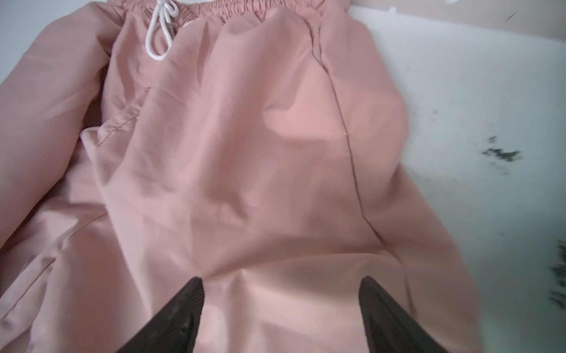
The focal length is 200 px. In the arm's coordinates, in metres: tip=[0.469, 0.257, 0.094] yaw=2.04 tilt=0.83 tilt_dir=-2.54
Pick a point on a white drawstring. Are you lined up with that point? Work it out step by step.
White drawstring: pixel (159, 33)
Going straight down, the gripper lands at: (292, 271)
Offset right in the image: about -0.150 m
Offset up in the image: about 0.244 m
Image right, in the arm's axes = (cos(yaw), sin(yaw)) = (cos(2.04), sin(2.04)) = (-0.452, 0.892)
Image up, in the arm's axes = (-sin(yaw), cos(yaw)) = (-0.892, -0.452)
Move = offset right * image right + offset up * image up = -0.150 * (-0.452, 0.892) + 0.244 * (-0.892, -0.452) = (-0.150, -0.244) m
Goal = tip + move = (0.469, 0.257) + (-0.150, -0.244) = (0.319, 0.013) m
Length of the move = sqrt((-0.150)^2 + (-0.244)^2) = 0.286 m
Lined up (within 0.02 m)? 0.286 >= 0.02, so no
